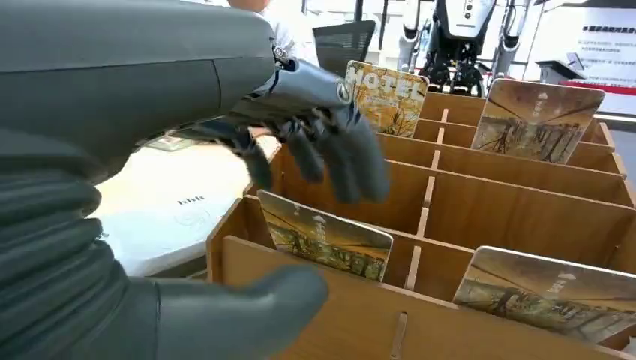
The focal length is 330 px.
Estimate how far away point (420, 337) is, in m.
0.137
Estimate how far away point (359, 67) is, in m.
0.206
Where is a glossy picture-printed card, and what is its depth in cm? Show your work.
Location: (537, 114)
Edge pixels: (531, 158), (544, 84)
Size in pixels = sqrt((544 - 531)^2 + (158 - 84)^2) = 75 px
Actual size: about 4.3 cm
Depth = focal length * actual size / size in pixels = 330 * 4.3 / 75 = 18.9 cm
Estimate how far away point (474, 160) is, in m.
0.193
